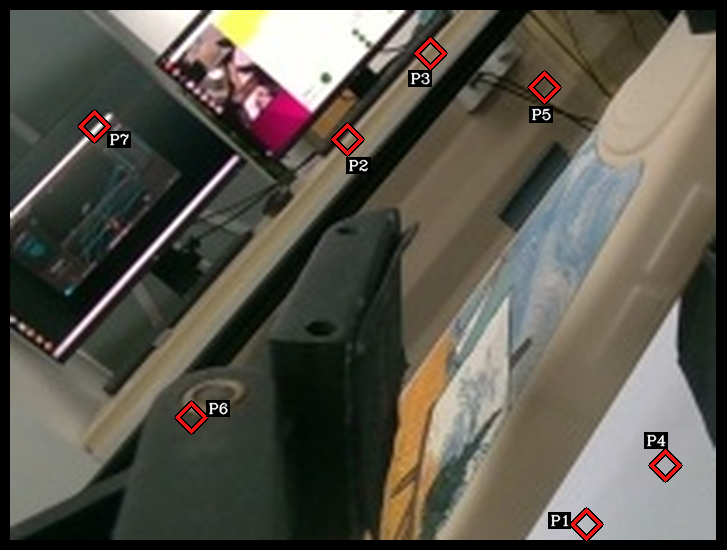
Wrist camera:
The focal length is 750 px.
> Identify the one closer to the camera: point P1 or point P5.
Point P1.
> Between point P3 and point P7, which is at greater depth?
Point P7.
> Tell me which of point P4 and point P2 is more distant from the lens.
Point P2.
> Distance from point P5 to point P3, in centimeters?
25.6 centimeters.
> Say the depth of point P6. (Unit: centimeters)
7.0 centimeters.
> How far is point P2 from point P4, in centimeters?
130.6 centimeters.
